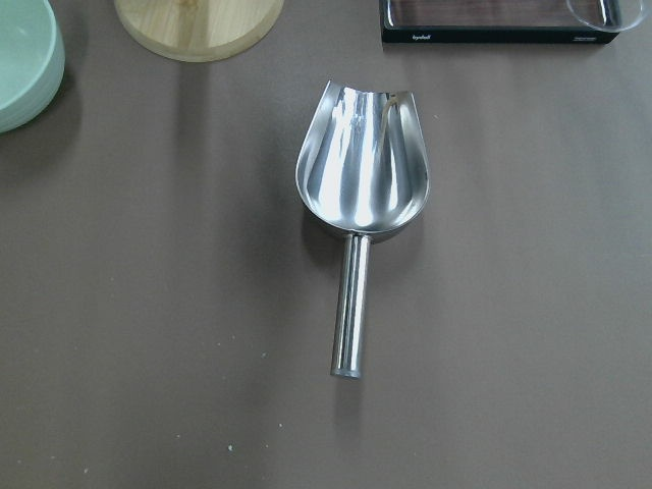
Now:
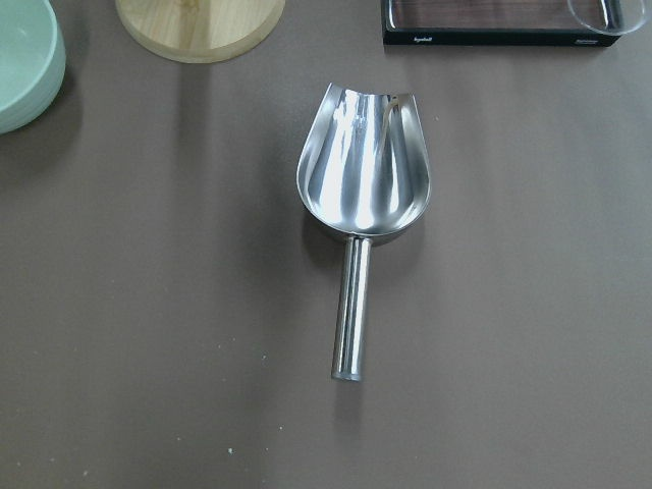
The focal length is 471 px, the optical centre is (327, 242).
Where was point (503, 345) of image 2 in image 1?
[502, 342]
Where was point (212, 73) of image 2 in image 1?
[211, 72]
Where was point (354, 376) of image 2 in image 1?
[353, 373]
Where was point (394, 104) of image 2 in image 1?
[393, 102]
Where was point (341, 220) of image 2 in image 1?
[341, 217]
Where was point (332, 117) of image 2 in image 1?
[331, 115]
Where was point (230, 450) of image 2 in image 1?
[230, 448]
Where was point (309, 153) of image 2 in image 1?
[308, 151]
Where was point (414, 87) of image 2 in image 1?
[412, 85]
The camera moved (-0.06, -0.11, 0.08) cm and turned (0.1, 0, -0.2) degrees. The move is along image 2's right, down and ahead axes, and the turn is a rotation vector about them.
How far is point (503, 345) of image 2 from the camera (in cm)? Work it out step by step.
Same point in image 1: (502, 342)
Lens distortion: small
Corrected for the turn = (502, 342) rotated by (-0.1, 0, 0.2) degrees = (502, 343)
Parallax in y = 343 - 345 = -2 px, too small to triangulate
Depth by eye ~ 34.5 cm
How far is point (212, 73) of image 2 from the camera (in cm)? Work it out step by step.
Same point in image 1: (211, 72)
Lens distortion: small
Corrected for the turn = (211, 72) rotated by (-0.1, 0, 0.2) degrees = (212, 73)
Parallax in x = 212 - 212 = 0 px, too small to triangulate
Depth by eye ~ 39.7 cm
